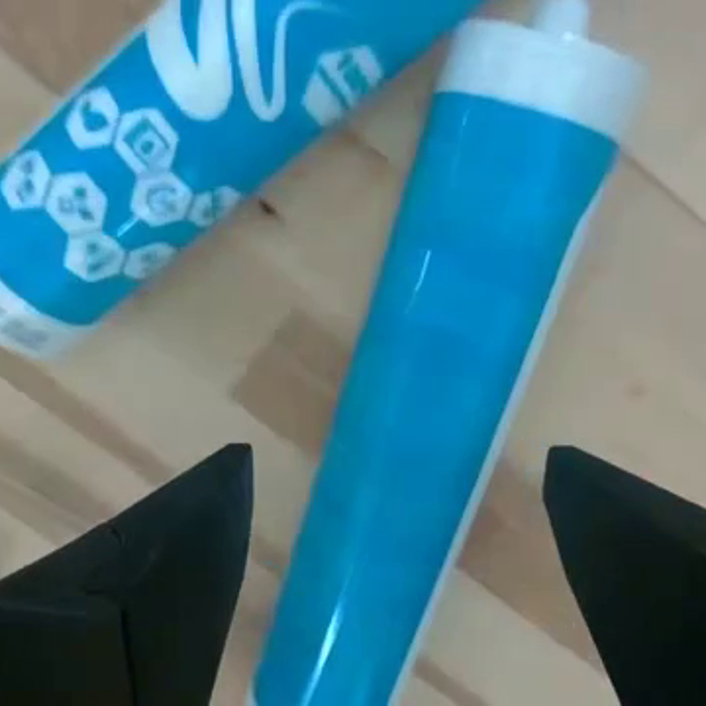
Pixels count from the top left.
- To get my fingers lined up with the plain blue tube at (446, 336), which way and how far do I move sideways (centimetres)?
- Right 1.5 centimetres.
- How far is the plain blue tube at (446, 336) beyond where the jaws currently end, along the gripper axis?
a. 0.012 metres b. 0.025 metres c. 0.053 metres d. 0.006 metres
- c
